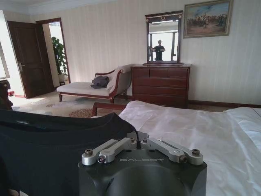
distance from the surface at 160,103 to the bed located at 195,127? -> about 2.02 m
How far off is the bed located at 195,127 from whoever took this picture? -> about 1.27 m
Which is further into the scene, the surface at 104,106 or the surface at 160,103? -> the surface at 160,103
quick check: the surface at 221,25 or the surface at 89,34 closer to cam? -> the surface at 221,25
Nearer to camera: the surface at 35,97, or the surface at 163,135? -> the surface at 163,135
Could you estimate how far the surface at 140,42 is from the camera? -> about 3.55 m
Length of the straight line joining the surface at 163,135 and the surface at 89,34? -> about 3.58 m
